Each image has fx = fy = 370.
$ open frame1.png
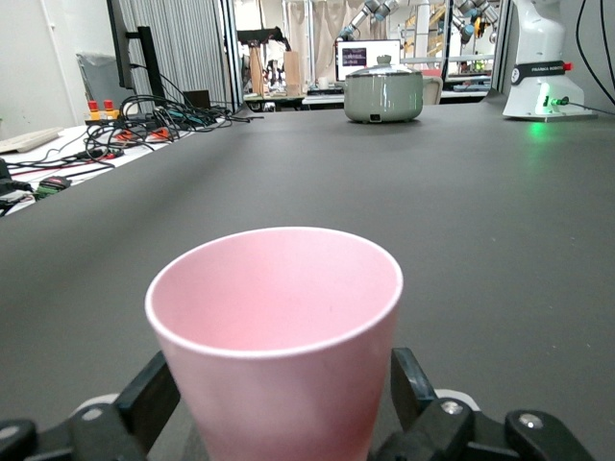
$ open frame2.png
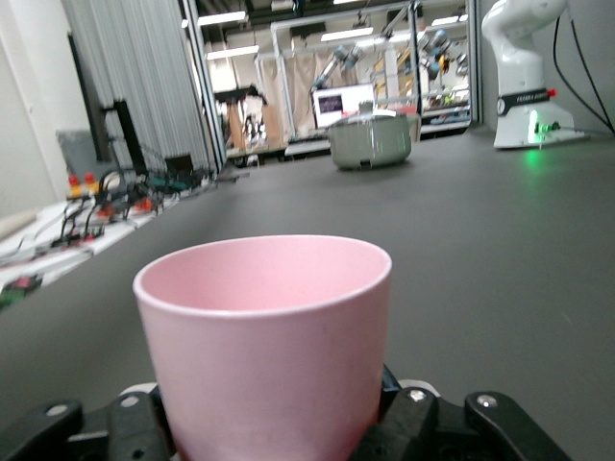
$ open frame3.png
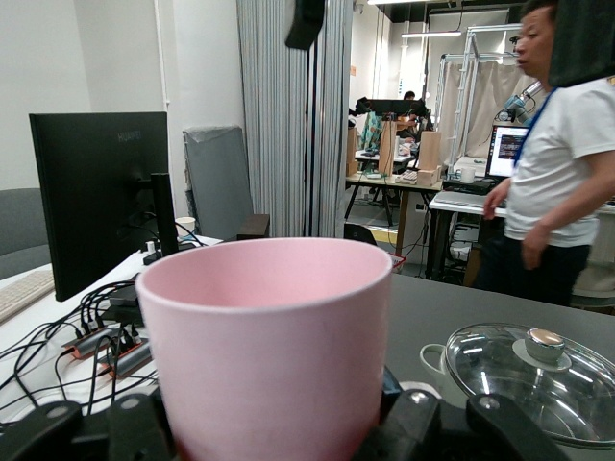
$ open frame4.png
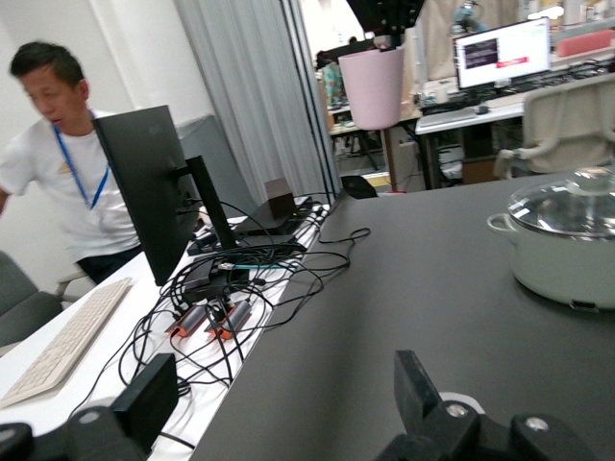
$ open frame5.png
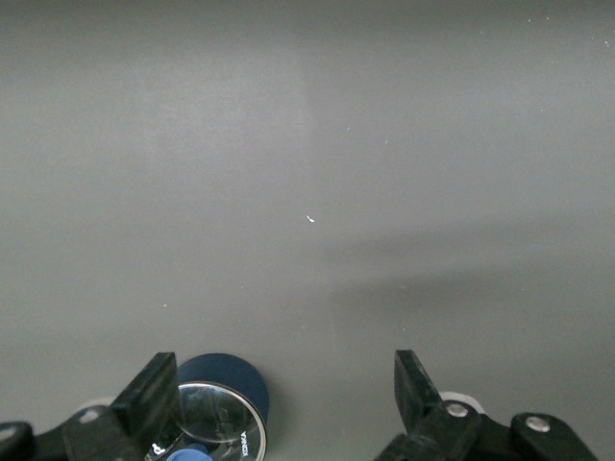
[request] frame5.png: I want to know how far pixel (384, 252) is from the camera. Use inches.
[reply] 20.6in.
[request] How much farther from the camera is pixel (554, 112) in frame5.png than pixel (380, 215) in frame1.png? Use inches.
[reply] 3.8in.
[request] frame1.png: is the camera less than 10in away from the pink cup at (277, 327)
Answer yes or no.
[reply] Yes.
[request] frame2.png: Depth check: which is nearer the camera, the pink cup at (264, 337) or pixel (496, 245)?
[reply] The pink cup at (264, 337).
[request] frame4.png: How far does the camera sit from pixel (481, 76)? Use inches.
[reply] 91.7in.
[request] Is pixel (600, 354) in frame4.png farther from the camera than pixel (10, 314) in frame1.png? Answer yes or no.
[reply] Yes.
